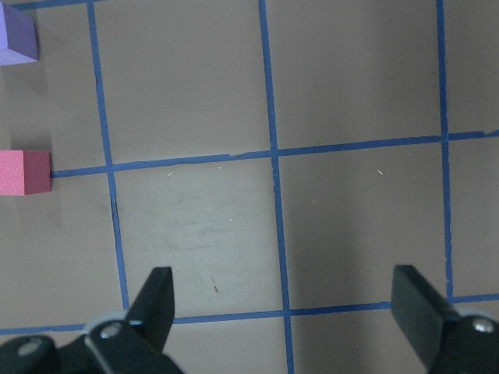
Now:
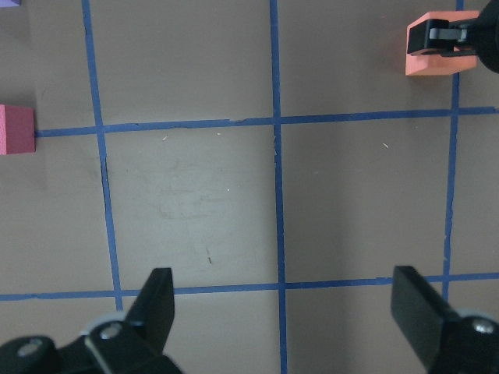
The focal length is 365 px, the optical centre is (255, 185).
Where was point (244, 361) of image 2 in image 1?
out of view
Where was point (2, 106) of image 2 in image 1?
[21, 151]
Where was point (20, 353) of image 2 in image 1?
on the gripper
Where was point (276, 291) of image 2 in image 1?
[281, 318]
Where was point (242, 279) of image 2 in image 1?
[247, 307]
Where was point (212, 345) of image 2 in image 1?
out of view
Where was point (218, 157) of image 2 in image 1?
[220, 189]
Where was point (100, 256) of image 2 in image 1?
[112, 288]
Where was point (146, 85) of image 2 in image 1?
[152, 126]
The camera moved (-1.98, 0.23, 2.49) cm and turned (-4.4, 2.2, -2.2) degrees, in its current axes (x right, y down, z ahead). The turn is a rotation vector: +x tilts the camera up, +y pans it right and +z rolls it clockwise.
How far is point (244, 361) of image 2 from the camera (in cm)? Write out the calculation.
In image 1: out of view, so can't triangulate
Depth by eye ~ 55.0 cm
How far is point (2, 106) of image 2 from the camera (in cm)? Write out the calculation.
In image 1: (21, 151)
Lens distortion: small
Without the rotation = (21, 151) rotated by (4.4, -2.2, 2.2) degrees = (0, 112)
Parallax in y = 112 - 106 = 6 px, too small to triangulate
Depth by eye ~ 42.9 cm
